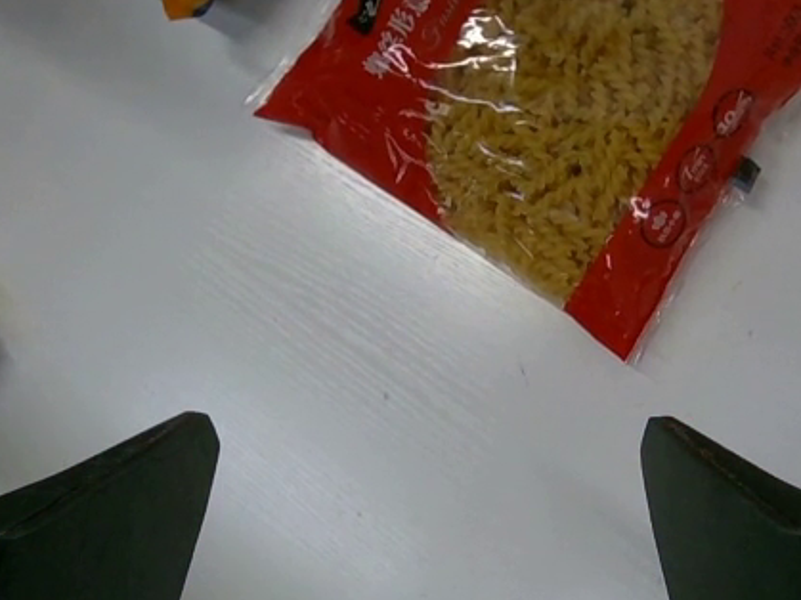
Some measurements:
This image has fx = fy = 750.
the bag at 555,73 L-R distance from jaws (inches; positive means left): -1.9
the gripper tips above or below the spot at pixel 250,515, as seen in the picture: above
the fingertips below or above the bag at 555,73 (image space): below
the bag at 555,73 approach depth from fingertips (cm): 21.7
